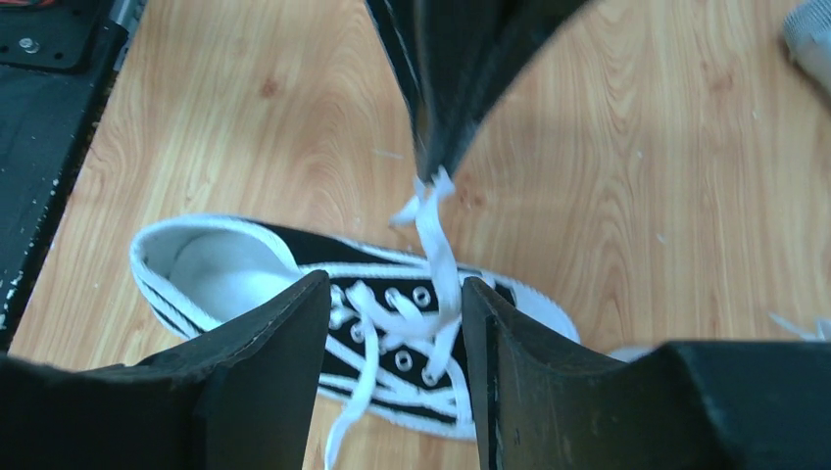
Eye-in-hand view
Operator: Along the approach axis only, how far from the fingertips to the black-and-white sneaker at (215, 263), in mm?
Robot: The remaining forward travel before the fingers are even with the black-and-white sneaker at (215, 263) is 58 millimetres.
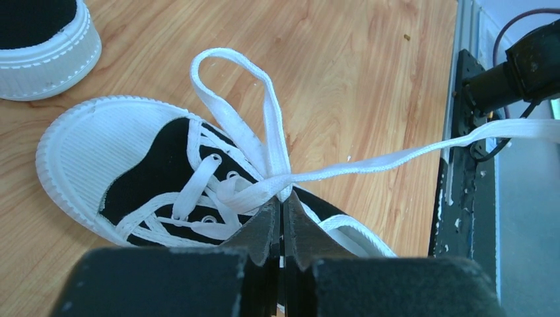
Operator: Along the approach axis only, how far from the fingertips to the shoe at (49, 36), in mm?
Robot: The remaining forward travel before the fingers are even with the shoe at (49, 36) is 61 millimetres.
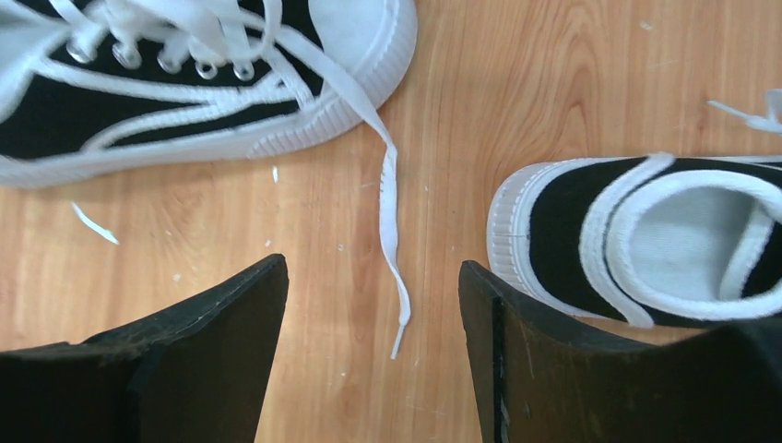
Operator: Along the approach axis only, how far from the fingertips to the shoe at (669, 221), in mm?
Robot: The remaining forward travel before the fingers are even with the shoe at (669, 221) is 18 millimetres.
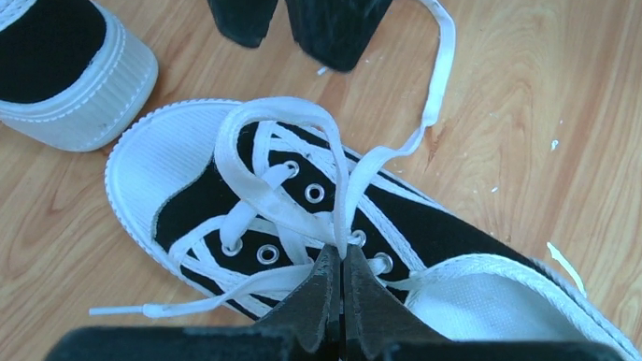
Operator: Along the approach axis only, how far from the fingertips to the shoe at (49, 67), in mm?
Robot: The remaining forward travel before the fingers are even with the shoe at (49, 67) is 77 millimetres.
